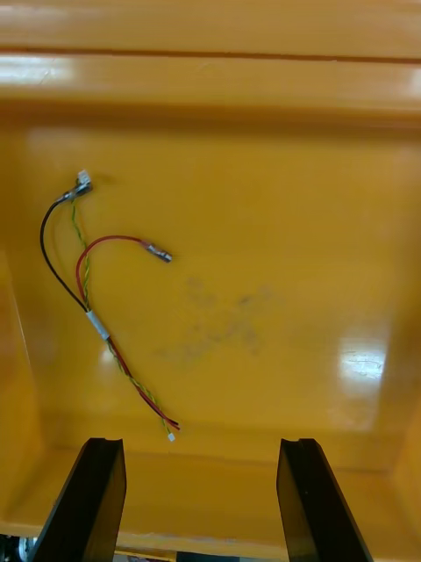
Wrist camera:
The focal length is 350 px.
please estimate depth for the spot at (117, 165) ~7.8 inches
Is the spot at (82, 439) nearer to the camera than the spot at (172, 229), or the other way round? the spot at (172, 229)
I need to know: is the spot at (339, 484) over 30 inches from the camera? Yes or no? no
Distance from camera to the spot at (170, 158): does it exceed 4 inches? Yes or no? yes
The spot at (339, 484) and the spot at (82, 439): distance? ~8.6 inches
In this picture, how far from the camera is the spot at (403, 541)? ~9.6 inches
distance camera the spot at (406, 240) ~8.2 inches
